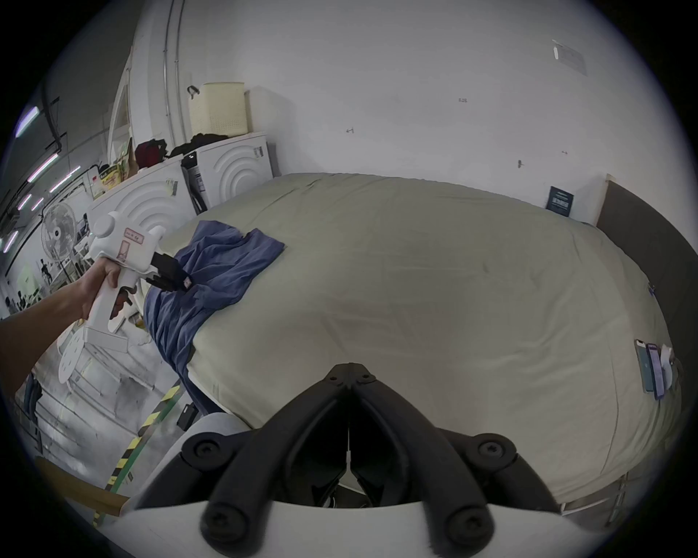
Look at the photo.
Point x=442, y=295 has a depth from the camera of 12.5in.
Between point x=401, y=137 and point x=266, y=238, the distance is 37.7in.
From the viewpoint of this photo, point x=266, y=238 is 19.8in away.
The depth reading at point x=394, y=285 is 13.5in.
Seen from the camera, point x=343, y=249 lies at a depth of 17.2in.
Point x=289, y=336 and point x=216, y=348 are 5.0in apart.
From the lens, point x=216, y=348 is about 10.6in away.
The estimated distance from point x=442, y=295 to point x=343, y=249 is 8.8in.
